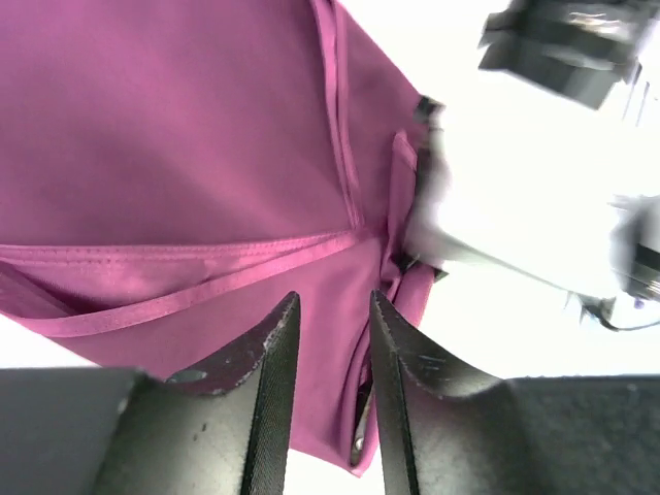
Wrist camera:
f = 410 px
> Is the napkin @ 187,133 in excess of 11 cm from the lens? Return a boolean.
True
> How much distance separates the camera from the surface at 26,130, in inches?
About 6.7 in.
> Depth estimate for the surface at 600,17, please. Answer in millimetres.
The camera is 139 mm from the surface at 600,17.
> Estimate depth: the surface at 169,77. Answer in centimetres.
Estimated at 20.7 cm.
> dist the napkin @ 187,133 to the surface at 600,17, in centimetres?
Close to 18.3 cm.
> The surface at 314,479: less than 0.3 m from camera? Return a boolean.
True
